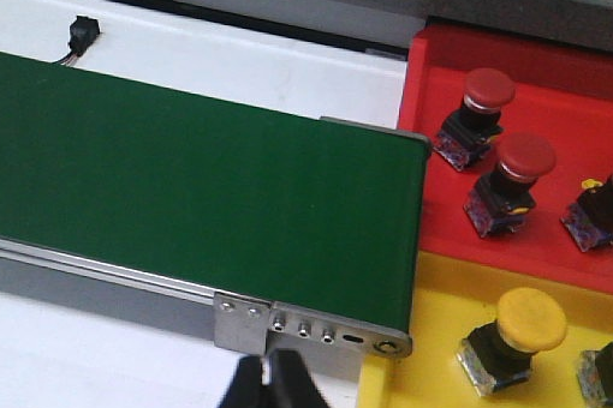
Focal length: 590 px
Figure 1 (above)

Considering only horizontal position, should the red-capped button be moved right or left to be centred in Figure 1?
left
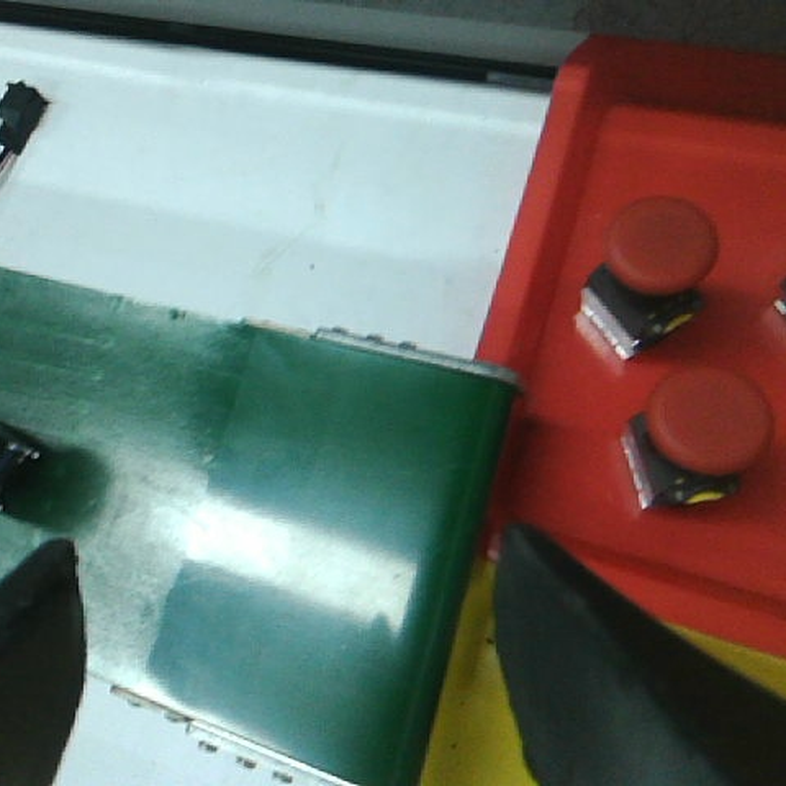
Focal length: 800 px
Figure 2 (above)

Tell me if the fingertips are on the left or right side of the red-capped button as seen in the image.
left
